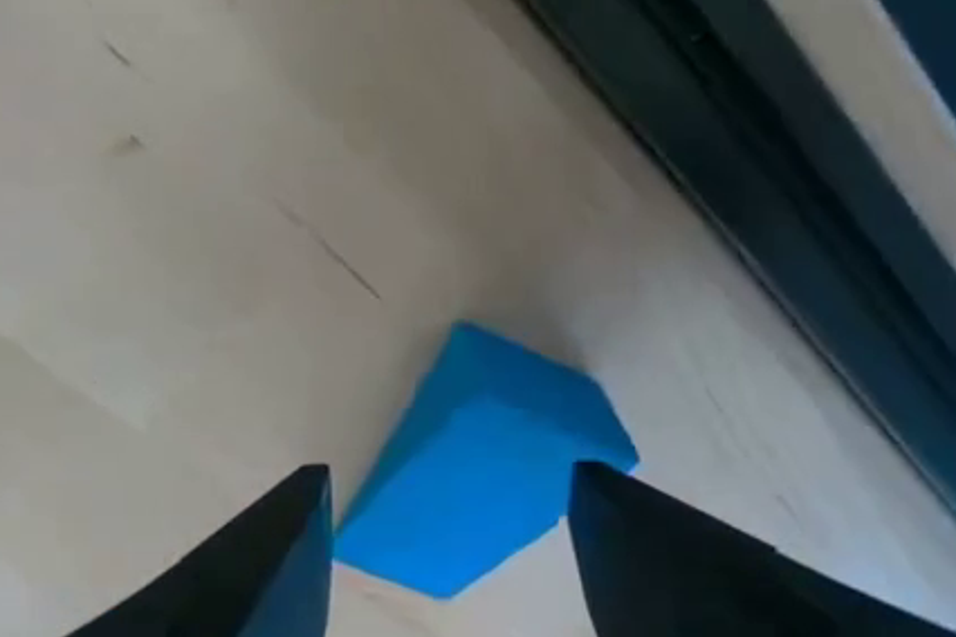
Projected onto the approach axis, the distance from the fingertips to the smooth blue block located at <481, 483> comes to 15 mm.
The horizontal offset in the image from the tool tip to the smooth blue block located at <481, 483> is 7 mm to the right.
